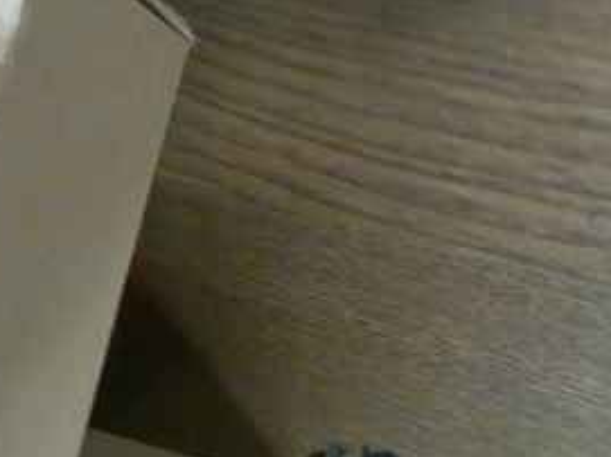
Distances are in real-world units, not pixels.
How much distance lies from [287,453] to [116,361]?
0.215 ft

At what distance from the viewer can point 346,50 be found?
0.170 m

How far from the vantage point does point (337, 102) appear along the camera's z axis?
0.175 meters

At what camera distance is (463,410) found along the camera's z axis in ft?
0.573

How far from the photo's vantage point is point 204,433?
22.3 cm

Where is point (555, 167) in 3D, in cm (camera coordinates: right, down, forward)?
(5.3, -1.3, 15.0)

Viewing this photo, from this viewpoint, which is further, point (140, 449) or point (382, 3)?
point (140, 449)

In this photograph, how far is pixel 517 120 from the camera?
0.153m

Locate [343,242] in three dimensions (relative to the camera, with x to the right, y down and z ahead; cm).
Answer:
(1.0, 0.3, 18.2)

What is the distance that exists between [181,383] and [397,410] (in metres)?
0.071

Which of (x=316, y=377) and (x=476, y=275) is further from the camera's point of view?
(x=316, y=377)

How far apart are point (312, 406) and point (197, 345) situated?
4.0 cm

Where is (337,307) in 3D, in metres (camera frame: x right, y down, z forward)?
(0.008, 0.020, 0.188)

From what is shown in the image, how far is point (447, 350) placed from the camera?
0.173 meters

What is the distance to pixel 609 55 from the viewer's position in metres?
0.140

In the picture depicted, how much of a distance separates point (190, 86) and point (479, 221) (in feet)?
0.281

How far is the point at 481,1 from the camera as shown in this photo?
0.151m

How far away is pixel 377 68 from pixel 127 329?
11.7cm

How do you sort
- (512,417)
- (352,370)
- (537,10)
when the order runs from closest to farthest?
(537,10) → (512,417) → (352,370)

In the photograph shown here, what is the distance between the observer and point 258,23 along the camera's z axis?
0.595 feet

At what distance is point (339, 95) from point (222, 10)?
0.040 m

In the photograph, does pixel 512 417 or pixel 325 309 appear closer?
pixel 512 417

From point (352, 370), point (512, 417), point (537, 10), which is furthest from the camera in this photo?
point (352, 370)
